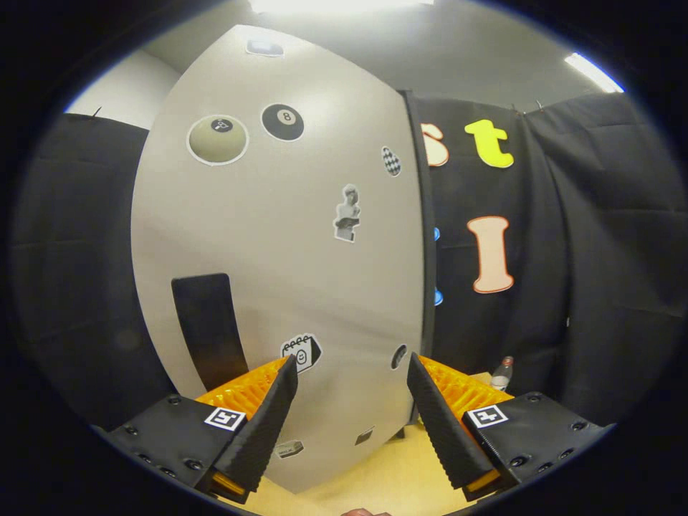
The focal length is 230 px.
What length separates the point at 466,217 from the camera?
702mm

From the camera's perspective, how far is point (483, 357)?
2.342 ft

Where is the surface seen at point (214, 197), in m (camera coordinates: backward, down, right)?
(-0.114, -0.039, -0.073)

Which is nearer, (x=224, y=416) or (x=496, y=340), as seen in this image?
(x=224, y=416)

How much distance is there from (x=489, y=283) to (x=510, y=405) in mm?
773

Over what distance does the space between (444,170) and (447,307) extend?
552mm

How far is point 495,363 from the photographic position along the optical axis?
694 mm

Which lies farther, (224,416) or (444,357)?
(444,357)

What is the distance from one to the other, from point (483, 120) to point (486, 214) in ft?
1.438

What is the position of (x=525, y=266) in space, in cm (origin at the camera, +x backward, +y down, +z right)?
(-63.8, 2.8, 62.8)

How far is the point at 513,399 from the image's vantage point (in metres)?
0.058

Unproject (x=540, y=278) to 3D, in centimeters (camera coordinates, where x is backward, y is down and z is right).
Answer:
(-61.7, 7.5, 69.7)

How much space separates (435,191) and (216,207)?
0.757 meters

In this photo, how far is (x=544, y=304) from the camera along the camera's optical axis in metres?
0.614

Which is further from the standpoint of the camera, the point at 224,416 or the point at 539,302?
the point at 539,302

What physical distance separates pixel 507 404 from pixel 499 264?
0.776m

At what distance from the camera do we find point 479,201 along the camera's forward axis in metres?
0.678

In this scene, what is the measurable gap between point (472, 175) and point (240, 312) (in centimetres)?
82.6

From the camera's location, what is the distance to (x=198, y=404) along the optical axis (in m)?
0.062

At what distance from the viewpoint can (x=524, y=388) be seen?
634mm

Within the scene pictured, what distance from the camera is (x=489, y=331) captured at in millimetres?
703
